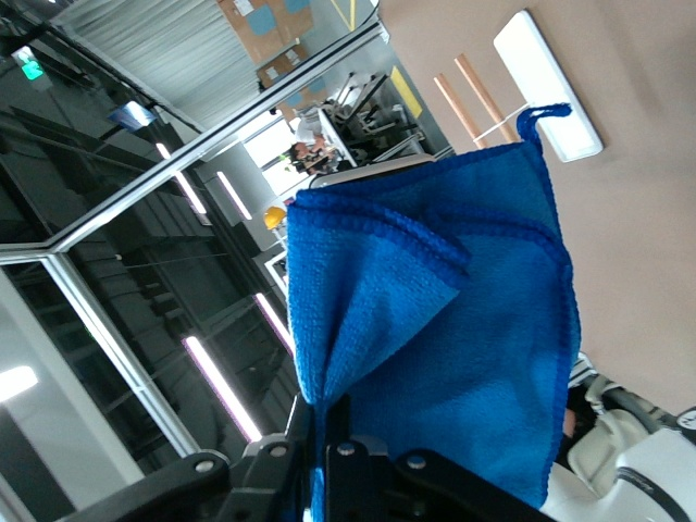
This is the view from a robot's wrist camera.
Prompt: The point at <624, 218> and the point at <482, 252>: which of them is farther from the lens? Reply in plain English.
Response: Seen from the camera, of the point at <624, 218> and the point at <482, 252> the further one is the point at <624, 218>.

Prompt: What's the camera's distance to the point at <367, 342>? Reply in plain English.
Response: The point at <367, 342> appears at a camera distance of 14.6 centimetres.

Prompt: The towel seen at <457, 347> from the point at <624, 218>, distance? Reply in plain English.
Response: The 3D distance between the towel seen at <457, 347> and the point at <624, 218> comes to 65.8 centimetres.

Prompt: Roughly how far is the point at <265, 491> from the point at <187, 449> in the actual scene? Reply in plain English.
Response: The distance separating the point at <265, 491> and the point at <187, 449> is roughly 138.8 centimetres.

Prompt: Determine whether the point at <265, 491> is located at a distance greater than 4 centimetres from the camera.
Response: Yes

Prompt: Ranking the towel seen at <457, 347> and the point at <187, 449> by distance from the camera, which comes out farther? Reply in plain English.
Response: Of the towel seen at <457, 347> and the point at <187, 449>, the camera is farther from the point at <187, 449>.

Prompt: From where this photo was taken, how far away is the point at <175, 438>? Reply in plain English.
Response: The distance from the camera to the point at <175, 438> is 128.5 centimetres.

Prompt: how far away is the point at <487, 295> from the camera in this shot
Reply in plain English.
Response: In camera coordinates, the point at <487, 295> has a depth of 16.8 centimetres.

